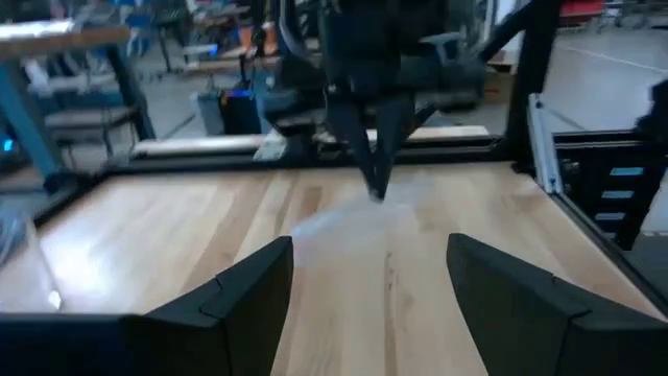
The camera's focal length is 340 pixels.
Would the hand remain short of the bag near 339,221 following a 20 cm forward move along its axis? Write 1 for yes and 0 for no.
1
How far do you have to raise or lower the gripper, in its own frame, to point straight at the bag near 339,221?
You'd move 14.0 cm down.
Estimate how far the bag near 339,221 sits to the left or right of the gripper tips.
From here, 0.7 cm to the left.
